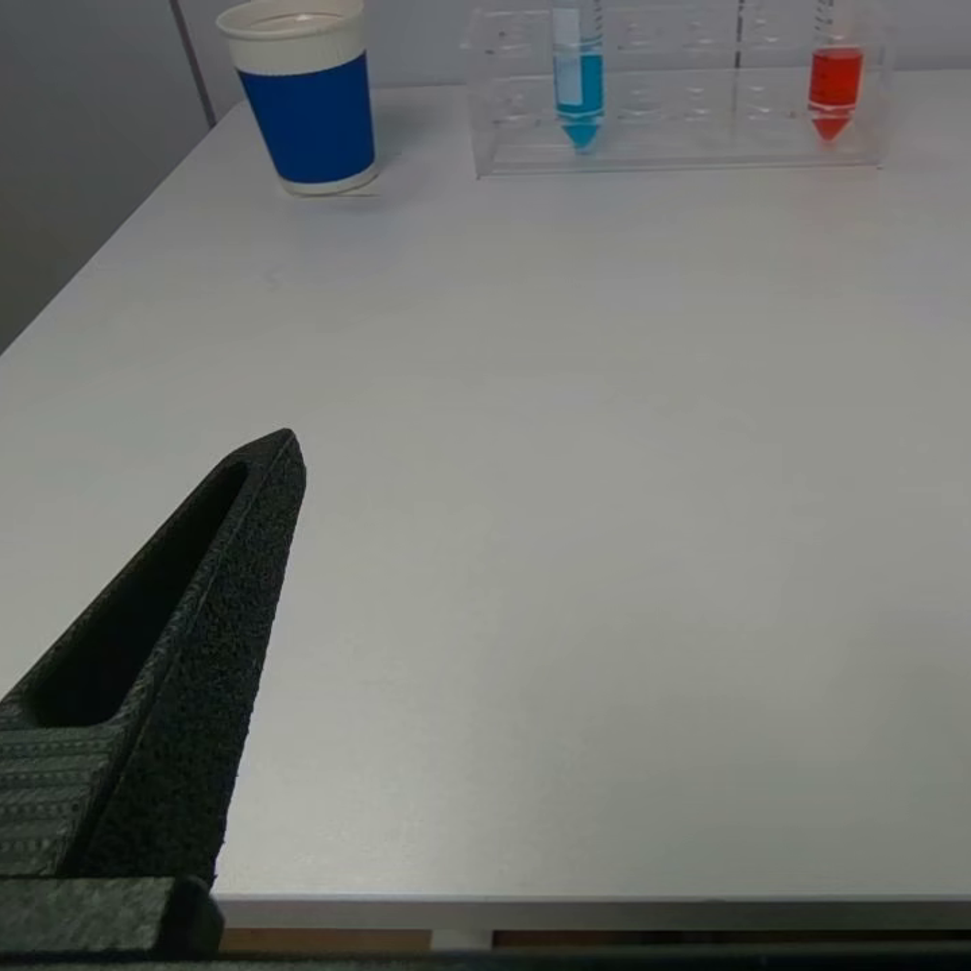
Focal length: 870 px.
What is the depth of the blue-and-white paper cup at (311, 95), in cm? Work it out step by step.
Actual size ≈ 6.5 cm
Endpoints: (249, 100), (369, 91)
Size in the image = √((369 − 249)² + (100 − 91)²) = 120 px
Distance from the camera = focal length × actual size / size in the image = 870 × 6.5 / 120 = 47.1 cm
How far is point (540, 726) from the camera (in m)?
0.24
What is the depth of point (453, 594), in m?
0.28
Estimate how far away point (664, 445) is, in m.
0.33
